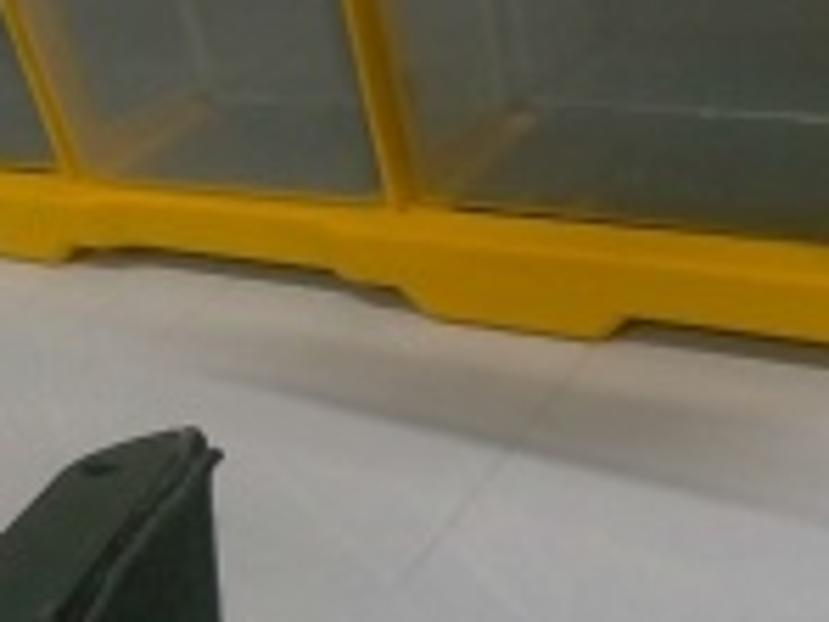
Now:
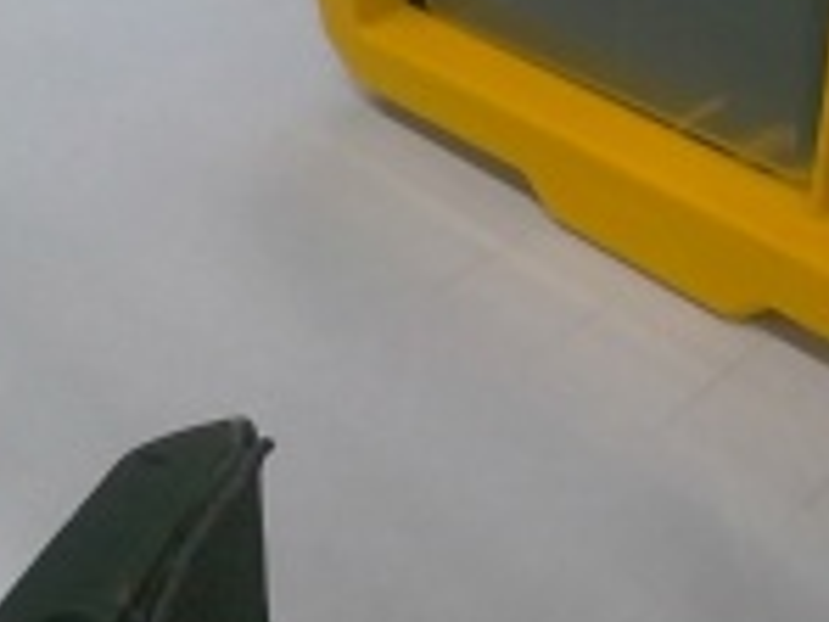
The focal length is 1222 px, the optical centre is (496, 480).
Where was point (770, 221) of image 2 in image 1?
[51, 195]
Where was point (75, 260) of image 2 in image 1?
out of view
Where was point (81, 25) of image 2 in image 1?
out of view
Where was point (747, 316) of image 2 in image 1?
[69, 261]
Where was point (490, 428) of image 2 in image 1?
out of view
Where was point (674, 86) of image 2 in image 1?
out of view
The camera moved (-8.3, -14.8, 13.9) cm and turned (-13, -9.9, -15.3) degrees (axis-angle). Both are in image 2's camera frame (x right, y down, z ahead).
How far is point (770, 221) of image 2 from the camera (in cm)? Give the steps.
In image 1: (51, 195)
Lens distortion: small
Corrected for the turn = (51, 195) rotated by (13, 9.9, 15.3) degrees = (379, -186)
Shift in y = -186 - 221 = -407 px
Pixels from centre = -186 - 480 = -666 px
Depth = (focal length * move down - pixels from centre * move ahead) / shift = (1222 * (-14.8) - (-666) * 13.9) / (-407) = (-18085.6 - (-9257.4)) / (-407) = -8828.2 / (-407) = 21.7 cm
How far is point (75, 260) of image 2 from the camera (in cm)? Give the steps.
In image 1: out of view, so can't triangulate
Estimated depth: about 26.5 cm
